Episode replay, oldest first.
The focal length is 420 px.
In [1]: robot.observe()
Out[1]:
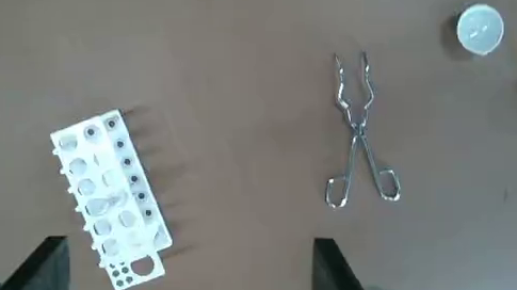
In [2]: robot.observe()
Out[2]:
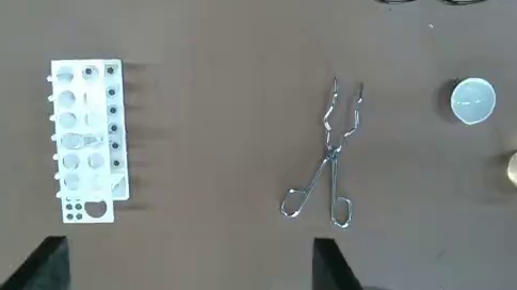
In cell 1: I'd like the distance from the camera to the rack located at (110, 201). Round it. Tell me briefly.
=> Somewhere near 53cm.
